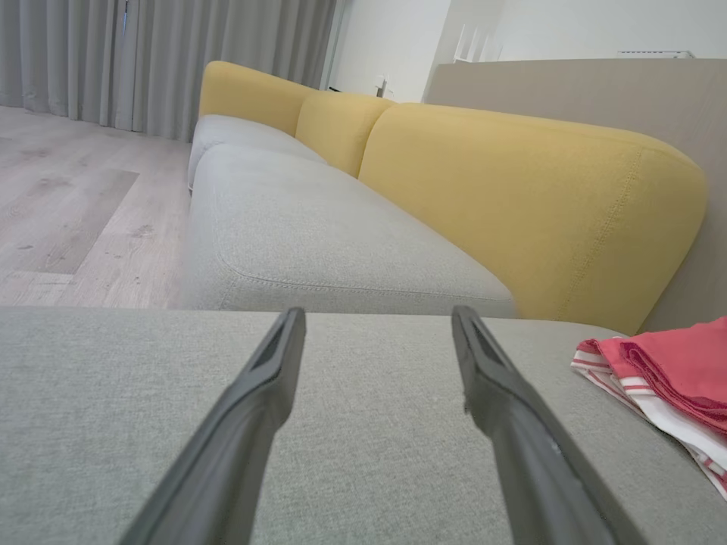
Q: depth from camera for the garment at 709,378
A: 297 millimeters.
Q: Is the grey sofa seat at 316,234 set back farther from the camera than pixel 279,102?
A: Nope.
Q: Now determine: pixel 420,197 or pixel 184,43, which is farther from the camera?
A: Pixel 184,43.
Q: I'm trying to tell which is farther from the camera, pixel 276,150 or pixel 566,118.
A: Pixel 276,150.
Q: Using depth, how far is the garment at 709,378 from the grey sofa seat at 316,234?
A: 511 millimeters.
Q: Report the depth value at pixel 602,446.
A: 250 millimeters.
